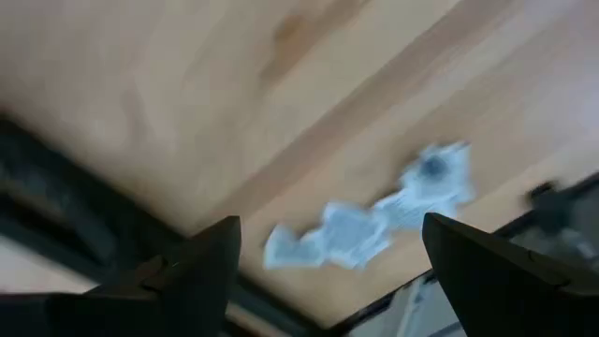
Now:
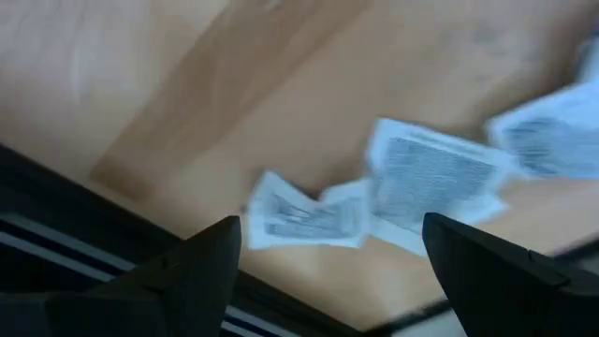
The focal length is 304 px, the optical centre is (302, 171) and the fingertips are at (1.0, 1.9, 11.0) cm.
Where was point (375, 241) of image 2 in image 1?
[329, 263]
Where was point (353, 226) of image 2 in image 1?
[317, 254]
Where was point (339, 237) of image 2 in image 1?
[310, 260]
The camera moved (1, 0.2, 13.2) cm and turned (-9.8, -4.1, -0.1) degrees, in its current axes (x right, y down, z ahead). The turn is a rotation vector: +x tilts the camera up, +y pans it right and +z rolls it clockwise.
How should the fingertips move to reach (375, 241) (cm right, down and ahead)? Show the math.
Match in image 1: (329, 263)
Lens distortion: small
Corrected for the turn = (329, 263) rotated by (9.8, 4.1, 0.1) degrees = (350, 209)
Disparity in y = 209 - 241 = -32 px
Pixels from centre = 209 - 171 = 38 px
Depth = (focal length * move down - pixels from centre * move ahead) / disparity = (304 * 0.2 - 38 * 13.2) / (-32) = (60.8 - 501.6) / (-32) = -440.8 / (-32) = 13.8 cm
Right of the camera = (x - centre x) * depth / focal length = (375 - 302) * 13.8 / 304 = 3.3 cm
Down from the camera = (y - centre y) * depth / focal length = (241 - 171) * 13.8 / 304 = 3.2 cm
From the fingertips = (right, down, depth) - fingertips = (3.3, 3.2, 13.8) - (1.0, 1.9, 11.0) = (2.3, 1.3, 2.8) cm
Would closing now pinch that exact spot? no
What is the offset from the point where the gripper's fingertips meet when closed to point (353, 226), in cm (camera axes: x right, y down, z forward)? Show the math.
Match in image 1: (317, 254)
Lens distortion: small
Corrected for the turn = (317, 254) rotated by (9.8, 4.1, 0.1) degrees = (338, 200)
Disparity in y = 200 - 226 = -26 px
Pixels from centre = 200 - 171 = 29 px
Depth = (focal length * move down - pixels from centre * move ahead) / disparity = (304 * 0.2 - 29 * 13.2) / (-26) = (60.8 - 382.8) / (-26) = -322 / (-26) = 12.4 cm
Right of the camera = (x - centre x) * depth / focal length = (353 - 302) * 12.4 / 304 = 2.1 cm
Down from the camera = (y - centre y) * depth / focal length = (226 - 171) * 12.4 / 304 = 2.2 cm
From the fingertips = (right, down, depth) - fingertips = (2.1, 2.2, 12.4) - (1.0, 1.9, 11.0) = (1.1, 0.3, 1.4) cm
Would closing now pinch that exact spot? maybe
